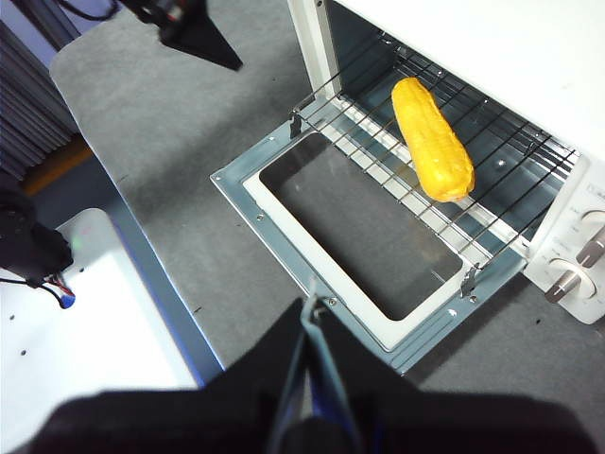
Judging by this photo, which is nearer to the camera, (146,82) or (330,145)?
(330,145)

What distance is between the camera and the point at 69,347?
0.455 m

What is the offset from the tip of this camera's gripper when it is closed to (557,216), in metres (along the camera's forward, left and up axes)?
(0.156, -0.167, 0.032)

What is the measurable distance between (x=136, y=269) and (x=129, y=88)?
0.979 ft

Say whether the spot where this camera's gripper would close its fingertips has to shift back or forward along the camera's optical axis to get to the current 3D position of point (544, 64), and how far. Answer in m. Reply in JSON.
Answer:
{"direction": "forward", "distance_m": 0.120}

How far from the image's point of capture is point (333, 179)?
49.7 centimetres

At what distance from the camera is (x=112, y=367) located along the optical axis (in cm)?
43.6

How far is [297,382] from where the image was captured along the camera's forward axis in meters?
0.099

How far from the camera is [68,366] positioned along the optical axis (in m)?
0.446

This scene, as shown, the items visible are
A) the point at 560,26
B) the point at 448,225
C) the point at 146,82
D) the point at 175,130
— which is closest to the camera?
the point at 560,26

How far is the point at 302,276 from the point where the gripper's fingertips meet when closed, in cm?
29.0

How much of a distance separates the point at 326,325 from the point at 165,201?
1.517ft

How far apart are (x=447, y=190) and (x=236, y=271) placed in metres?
0.242

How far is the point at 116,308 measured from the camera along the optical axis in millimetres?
466

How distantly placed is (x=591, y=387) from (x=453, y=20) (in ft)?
1.023

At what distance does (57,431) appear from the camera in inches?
2.05

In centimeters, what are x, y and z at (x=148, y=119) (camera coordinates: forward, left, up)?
(59.7, 22.5, 14.8)

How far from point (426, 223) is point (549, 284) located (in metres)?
0.123

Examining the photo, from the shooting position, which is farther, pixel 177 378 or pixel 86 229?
pixel 86 229

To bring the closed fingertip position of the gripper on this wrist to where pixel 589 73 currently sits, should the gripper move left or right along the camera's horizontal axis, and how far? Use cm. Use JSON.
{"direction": "right", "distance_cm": 16.1}

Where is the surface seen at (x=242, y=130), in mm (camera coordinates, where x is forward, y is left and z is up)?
(556, 88, 124)

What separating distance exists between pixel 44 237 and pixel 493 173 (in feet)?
1.598

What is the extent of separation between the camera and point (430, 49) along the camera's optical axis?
28.3 cm

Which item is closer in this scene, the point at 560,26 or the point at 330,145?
the point at 560,26

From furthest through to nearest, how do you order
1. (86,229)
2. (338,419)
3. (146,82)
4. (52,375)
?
1. (146,82)
2. (86,229)
3. (52,375)
4. (338,419)

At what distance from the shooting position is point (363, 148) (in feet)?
1.570

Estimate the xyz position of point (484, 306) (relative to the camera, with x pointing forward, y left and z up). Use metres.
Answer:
(0.404, -0.164, -0.077)
